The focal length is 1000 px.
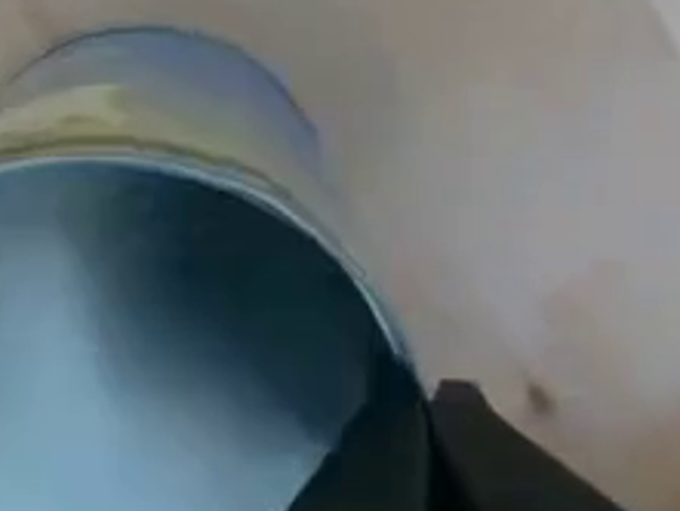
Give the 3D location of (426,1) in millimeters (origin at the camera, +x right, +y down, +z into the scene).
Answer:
(16, -46, 183)

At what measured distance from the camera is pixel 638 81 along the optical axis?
0.619 ft

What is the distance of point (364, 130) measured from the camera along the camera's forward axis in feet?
0.631

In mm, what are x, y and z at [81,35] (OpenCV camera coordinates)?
(-47, -40, 185)

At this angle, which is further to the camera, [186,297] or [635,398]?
[635,398]

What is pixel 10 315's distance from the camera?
12.3 cm

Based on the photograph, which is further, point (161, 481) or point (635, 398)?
point (635, 398)

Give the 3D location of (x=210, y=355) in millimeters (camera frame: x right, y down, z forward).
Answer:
(-16, 13, 127)

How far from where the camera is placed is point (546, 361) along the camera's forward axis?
8.37 inches

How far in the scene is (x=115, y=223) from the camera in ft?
0.412

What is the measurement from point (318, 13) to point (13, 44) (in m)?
0.056

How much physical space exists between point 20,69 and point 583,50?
10.4cm

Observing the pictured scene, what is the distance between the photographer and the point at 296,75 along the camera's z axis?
0.617ft

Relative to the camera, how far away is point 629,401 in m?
0.217

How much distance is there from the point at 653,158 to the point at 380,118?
0.054 meters

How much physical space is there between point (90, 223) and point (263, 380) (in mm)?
29

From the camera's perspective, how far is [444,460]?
0.087 meters

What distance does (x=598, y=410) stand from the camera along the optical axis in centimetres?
21.8

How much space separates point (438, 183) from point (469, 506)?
0.122m

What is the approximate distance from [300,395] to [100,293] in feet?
0.092
